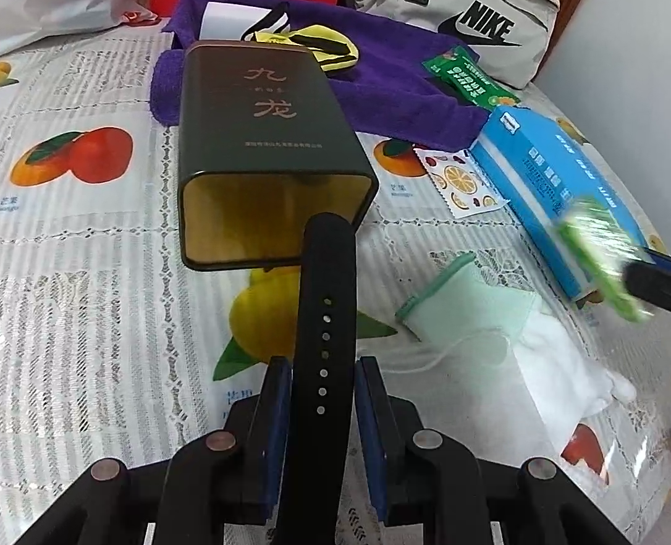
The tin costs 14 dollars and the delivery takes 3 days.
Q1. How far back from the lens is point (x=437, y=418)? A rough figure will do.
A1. Approximately 0.16 m

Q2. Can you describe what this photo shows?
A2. A black gripper holds a black strap over a fruit-patterned tablecloth, with a dark tin, a purple towel, a face mask, a blue pack, small packets and a Nike bag around it.

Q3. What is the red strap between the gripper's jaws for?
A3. The strap is black, not red; it looks like a watch strap.

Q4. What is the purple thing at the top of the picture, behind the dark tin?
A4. A purple towel

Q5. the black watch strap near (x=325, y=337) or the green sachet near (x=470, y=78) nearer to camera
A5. The black watch strap

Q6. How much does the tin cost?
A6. The tin costs 14 dollars.

